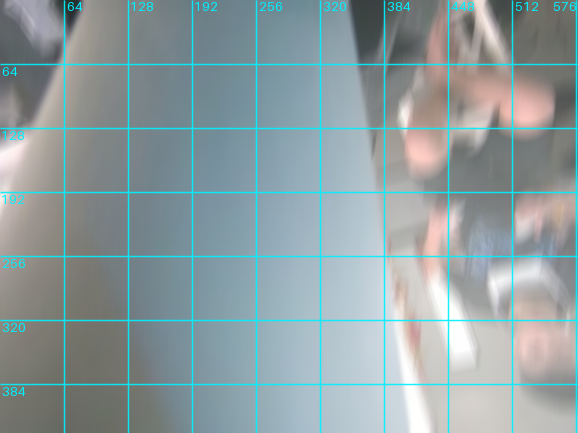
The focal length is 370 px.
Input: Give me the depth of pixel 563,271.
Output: 1070 millimetres
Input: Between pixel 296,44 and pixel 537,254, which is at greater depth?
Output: pixel 537,254
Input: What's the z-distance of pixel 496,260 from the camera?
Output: 1155 millimetres
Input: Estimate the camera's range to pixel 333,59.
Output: 66 millimetres
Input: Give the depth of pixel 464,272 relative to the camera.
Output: 1257 millimetres
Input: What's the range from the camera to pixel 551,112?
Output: 961 millimetres
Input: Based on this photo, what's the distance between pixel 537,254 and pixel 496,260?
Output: 113 millimetres
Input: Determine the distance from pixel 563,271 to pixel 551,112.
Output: 469 millimetres
